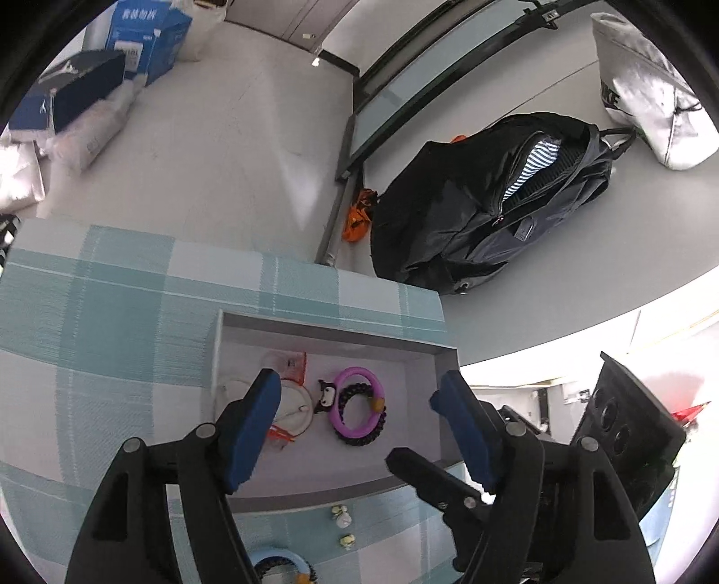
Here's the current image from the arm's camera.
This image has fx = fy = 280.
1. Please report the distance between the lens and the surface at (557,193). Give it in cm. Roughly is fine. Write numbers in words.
Twenty-nine centimetres.
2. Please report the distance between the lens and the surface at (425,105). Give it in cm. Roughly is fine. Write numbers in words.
Sixty-four centimetres.
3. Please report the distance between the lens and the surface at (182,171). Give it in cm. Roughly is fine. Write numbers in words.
Sixty centimetres.
